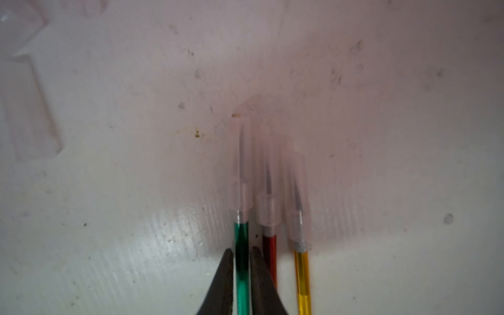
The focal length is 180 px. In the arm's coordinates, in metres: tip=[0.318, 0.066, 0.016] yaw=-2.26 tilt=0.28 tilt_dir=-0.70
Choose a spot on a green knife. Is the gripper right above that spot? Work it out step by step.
Green knife: pixel (242, 272)
Where the gripper would land: (244, 257)
Gap right in the picture ≈ -0.001 m
Gap up in the picture ≈ -0.003 m
Picture right, in the arm's axes = (cos(yaw), sin(yaw)) = (cos(-2.26), sin(-2.26)) = (-0.636, -0.772)
Picture up, in the arm's axes = (-sin(yaw), cos(yaw)) = (0.772, -0.636)
Move = gap right × picture right + gap up × picture up = -0.001 × (-0.636, -0.772) + (-0.003) × (0.772, -0.636) = (-0.002, 0.003) m
Goal = tip + move = (0.318, 0.066) + (-0.002, 0.003) = (0.316, 0.069) m
Distance to move = √((-0.002)² + 0.003²) = 0.004 m
Lined up (within 0.02 m)? 0.004 < 0.02, so yes
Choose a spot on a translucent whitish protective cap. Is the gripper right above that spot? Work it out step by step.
Translucent whitish protective cap: pixel (239, 174)
Where the gripper would land: (244, 257)
Gap right in the picture ≈ -0.003 m
Gap up in the picture ≈ 0.042 m
Picture right, in the arm's axes = (cos(yaw), sin(yaw)) = (cos(-2.26), sin(-2.26)) = (-0.636, -0.772)
Picture up, in the arm's axes = (-sin(yaw), cos(yaw)) = (0.772, -0.636)
Move = gap right × picture right + gap up × picture up = -0.003 × (-0.636, -0.772) + 0.042 × (0.772, -0.636) = (0.034, -0.024) m
Goal = tip + move = (0.318, 0.066) + (0.034, -0.024) = (0.352, 0.042) m
Distance to move = √(0.034² + (-0.024)²) = 0.042 m
Lined up (within 0.02 m)? 0.042 ≥ 0.02, so no
